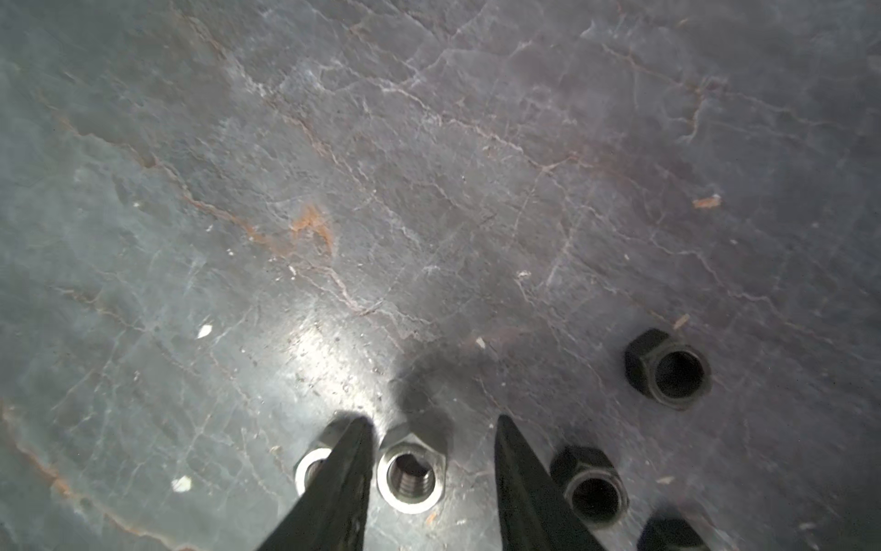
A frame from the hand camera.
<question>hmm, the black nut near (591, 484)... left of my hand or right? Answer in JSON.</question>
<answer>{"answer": "right"}</answer>
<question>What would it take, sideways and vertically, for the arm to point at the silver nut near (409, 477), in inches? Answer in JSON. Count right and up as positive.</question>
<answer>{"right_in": -0.4, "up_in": -1.1}</answer>
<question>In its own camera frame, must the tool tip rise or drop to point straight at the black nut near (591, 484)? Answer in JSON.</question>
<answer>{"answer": "down"}</answer>
